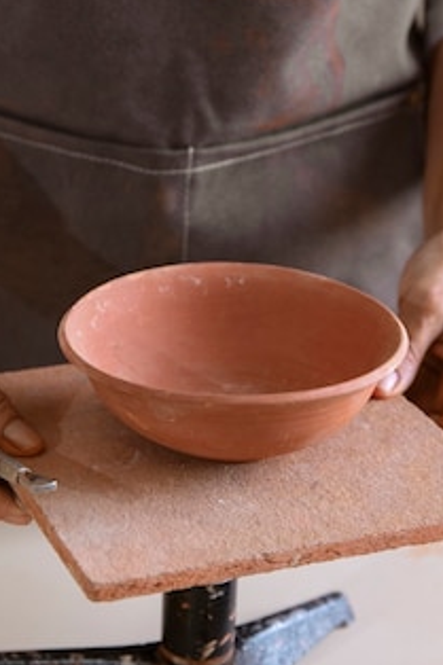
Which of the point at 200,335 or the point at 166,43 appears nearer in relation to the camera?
the point at 200,335

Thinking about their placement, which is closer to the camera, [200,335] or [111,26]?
[200,335]

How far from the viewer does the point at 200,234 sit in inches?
48.6

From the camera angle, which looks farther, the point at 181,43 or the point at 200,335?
the point at 181,43

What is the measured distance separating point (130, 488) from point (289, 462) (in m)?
0.09

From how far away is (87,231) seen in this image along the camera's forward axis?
123 cm

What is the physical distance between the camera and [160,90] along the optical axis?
3.90ft

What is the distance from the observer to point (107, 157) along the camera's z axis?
3.95 ft

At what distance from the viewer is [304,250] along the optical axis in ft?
4.25

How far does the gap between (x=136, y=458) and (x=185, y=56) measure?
423 mm

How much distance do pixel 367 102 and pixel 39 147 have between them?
0.92ft

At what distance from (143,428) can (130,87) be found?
1.37 ft

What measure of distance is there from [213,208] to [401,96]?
0.21 meters

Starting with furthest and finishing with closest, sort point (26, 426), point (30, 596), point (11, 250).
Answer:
point (11, 250) > point (30, 596) > point (26, 426)

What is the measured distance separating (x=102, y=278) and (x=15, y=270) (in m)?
0.07

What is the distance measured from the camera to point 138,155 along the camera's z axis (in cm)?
120

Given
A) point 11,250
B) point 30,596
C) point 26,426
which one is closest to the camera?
point 26,426

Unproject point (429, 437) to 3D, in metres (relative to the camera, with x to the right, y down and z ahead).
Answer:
(0.12, 0.06, 0.90)

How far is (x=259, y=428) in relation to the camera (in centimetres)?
81

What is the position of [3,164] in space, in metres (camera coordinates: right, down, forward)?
(-0.18, -0.14, 1.23)

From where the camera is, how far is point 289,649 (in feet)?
3.23

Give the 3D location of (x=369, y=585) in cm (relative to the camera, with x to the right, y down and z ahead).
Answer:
(10, 18, 108)

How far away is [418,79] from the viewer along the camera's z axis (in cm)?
133
